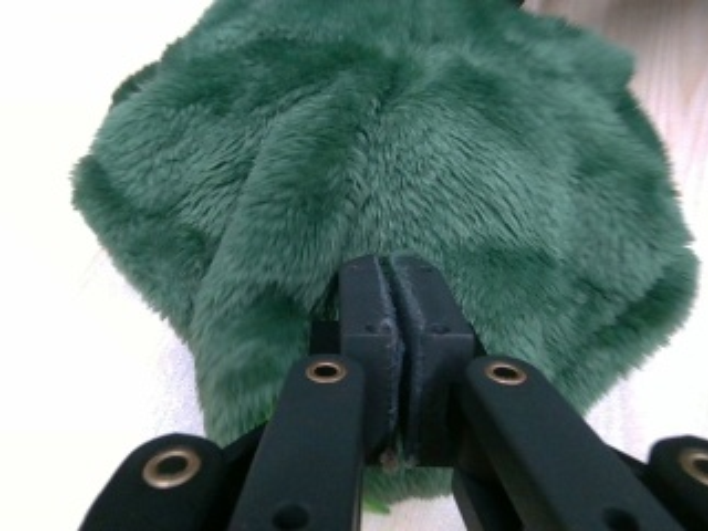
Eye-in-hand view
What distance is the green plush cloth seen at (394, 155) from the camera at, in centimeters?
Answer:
12.2cm.
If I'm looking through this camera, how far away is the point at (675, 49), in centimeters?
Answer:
21.4cm.
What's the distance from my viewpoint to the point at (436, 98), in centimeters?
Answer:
12.6cm.
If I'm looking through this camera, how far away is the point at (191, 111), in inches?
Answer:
4.7in.
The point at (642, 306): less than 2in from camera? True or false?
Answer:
False.
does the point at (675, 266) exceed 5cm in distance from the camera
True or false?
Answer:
True.
